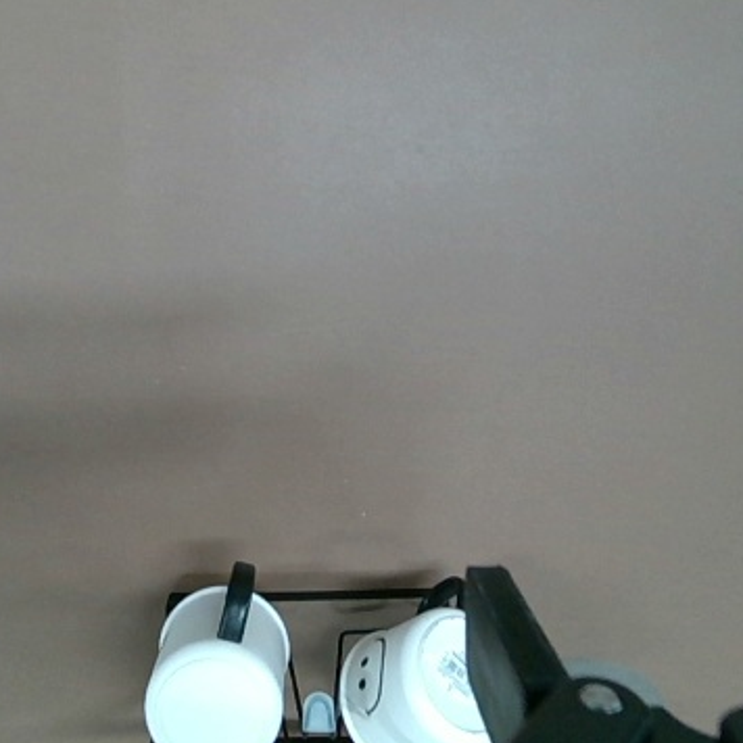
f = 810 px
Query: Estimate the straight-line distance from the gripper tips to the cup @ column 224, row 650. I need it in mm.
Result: Around 386 mm.
